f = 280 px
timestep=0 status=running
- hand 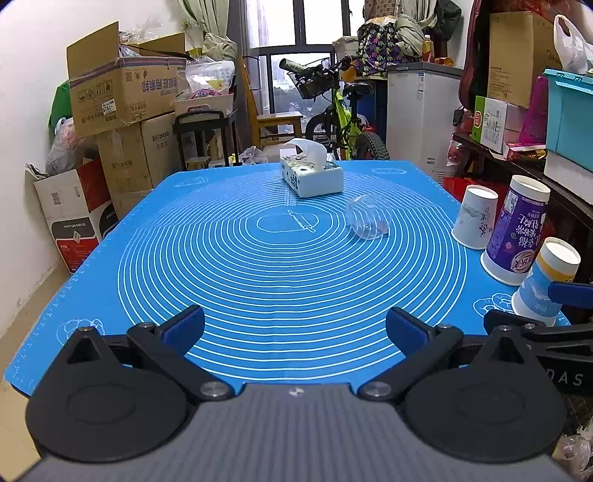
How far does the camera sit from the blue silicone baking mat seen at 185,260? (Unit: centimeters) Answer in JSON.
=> {"answer_cm": 35.2}
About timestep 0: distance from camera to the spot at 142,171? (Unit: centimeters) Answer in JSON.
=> {"answer_cm": 82.9}
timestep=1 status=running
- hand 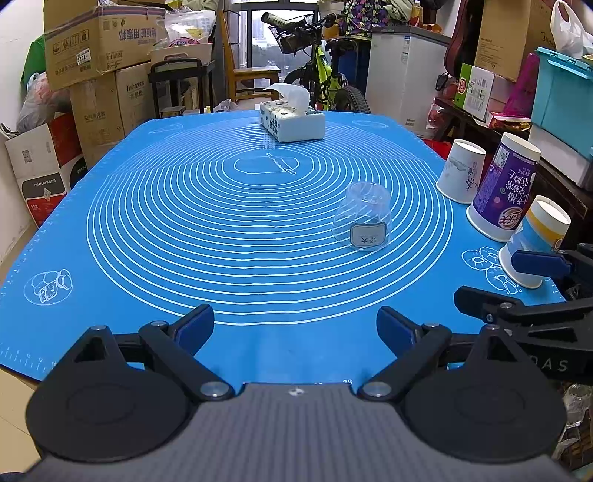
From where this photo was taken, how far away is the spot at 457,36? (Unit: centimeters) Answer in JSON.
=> {"answer_cm": 85.3}
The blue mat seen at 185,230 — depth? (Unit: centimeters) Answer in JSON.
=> {"answer_cm": 27.3}
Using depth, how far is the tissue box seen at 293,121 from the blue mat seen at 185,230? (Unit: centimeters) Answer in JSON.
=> {"answer_cm": 28.0}
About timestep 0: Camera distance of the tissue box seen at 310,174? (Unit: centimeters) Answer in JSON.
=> {"answer_cm": 48.2}
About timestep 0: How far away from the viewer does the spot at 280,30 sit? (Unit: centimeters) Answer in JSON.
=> {"answer_cm": 236.8}
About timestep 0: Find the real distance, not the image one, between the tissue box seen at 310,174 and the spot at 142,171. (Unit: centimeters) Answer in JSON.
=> {"answer_cm": 67.1}
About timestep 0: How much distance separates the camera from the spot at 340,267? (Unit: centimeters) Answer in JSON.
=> {"answer_cm": 32.6}
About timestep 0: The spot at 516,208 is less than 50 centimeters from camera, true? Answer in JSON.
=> {"answer": true}
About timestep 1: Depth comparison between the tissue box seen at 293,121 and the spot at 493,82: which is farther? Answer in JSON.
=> {"answer": "spot at 493,82"}
